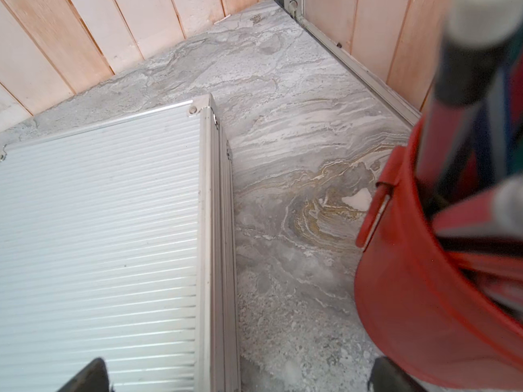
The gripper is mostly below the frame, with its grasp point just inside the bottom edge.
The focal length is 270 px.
The off-center distance of the smaller silver ribbed case at (73, 253) from the gripper centerline is 11.2 cm left.
To be level with the smaller silver ribbed case at (73, 253), the gripper must still advance 8.6 cm.
